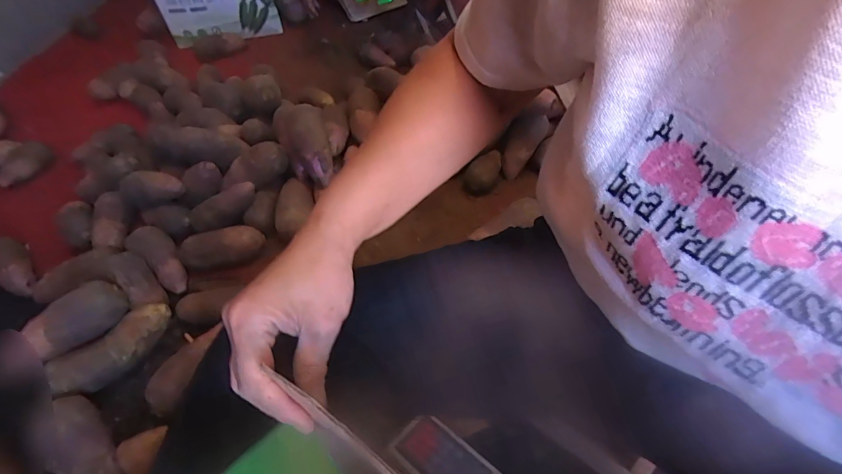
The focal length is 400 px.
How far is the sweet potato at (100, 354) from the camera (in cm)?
65.6
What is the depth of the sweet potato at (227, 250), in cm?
79.2
